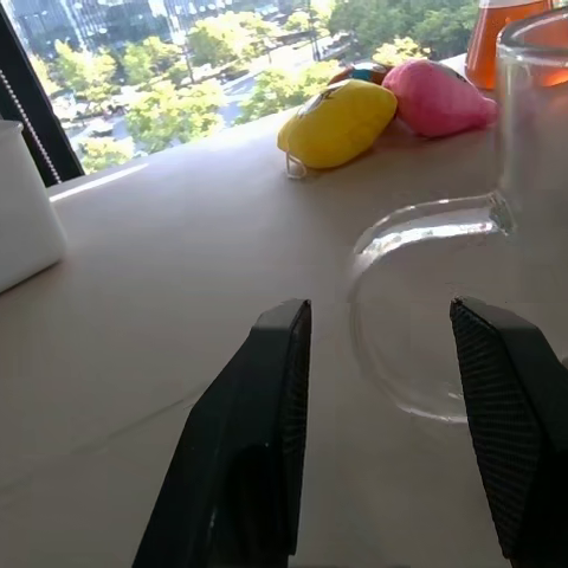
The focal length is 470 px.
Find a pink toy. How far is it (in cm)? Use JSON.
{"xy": [438, 103], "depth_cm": 35.1}
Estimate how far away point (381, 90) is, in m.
0.348
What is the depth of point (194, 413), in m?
0.069
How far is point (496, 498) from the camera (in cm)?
7.5
